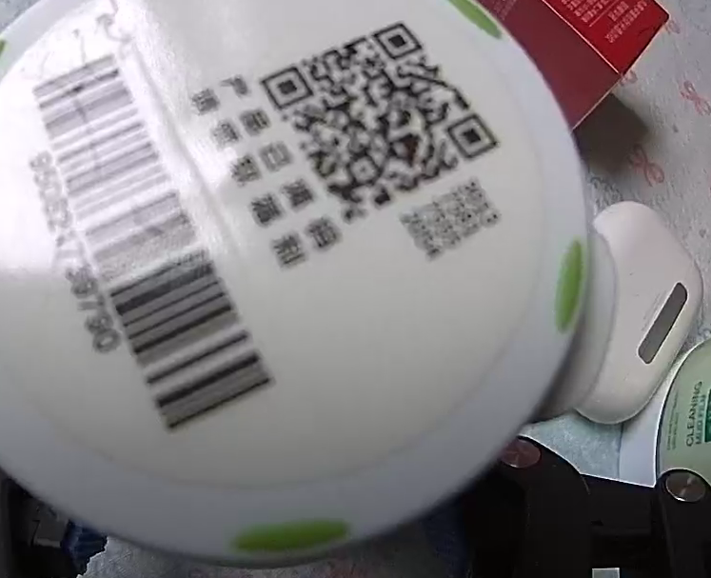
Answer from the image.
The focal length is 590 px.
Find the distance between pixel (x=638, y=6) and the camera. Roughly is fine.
It's roughly 6 inches from the lens.
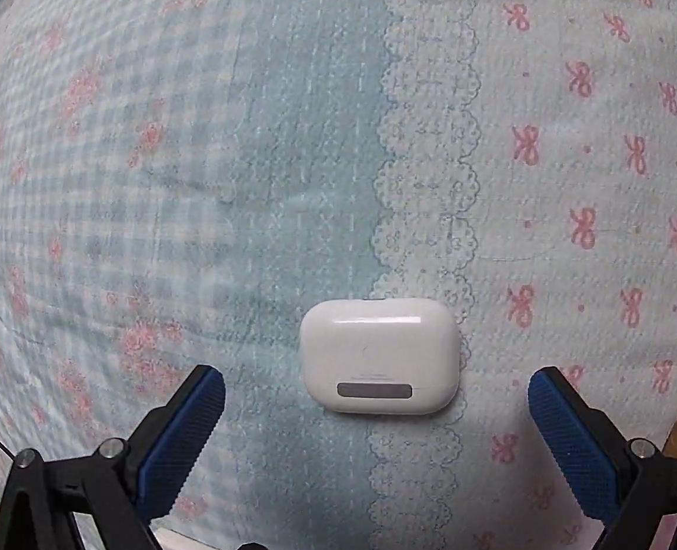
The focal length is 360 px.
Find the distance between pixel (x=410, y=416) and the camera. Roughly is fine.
It's roughly 5 inches from the lens.
